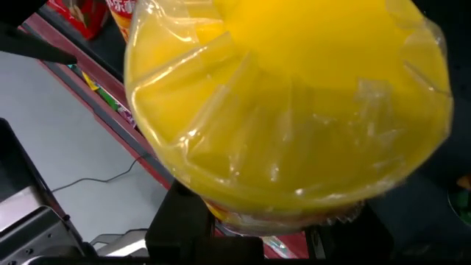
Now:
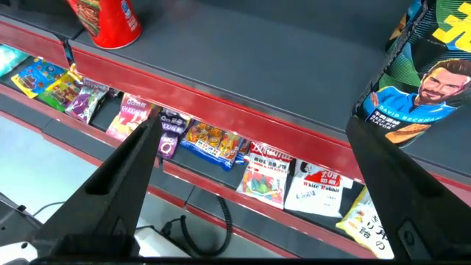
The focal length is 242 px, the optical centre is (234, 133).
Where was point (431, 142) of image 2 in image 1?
out of view
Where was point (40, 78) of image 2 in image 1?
hidden
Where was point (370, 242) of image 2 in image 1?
out of view
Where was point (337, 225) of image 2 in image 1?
out of view
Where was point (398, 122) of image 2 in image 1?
out of view
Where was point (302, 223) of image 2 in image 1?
out of view
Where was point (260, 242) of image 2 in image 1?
out of view
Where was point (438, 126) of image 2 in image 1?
out of view
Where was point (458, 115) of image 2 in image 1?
out of view
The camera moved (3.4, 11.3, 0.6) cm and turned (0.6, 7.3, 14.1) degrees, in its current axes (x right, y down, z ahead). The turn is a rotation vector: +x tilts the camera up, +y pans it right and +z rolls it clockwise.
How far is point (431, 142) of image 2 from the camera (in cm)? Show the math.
Match in image 1: out of view, so can't triangulate
Estimated depth: about 23.4 cm
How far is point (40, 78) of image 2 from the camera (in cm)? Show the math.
Match in image 1: hidden, so can't triangulate
Estimated depth: about 82.4 cm
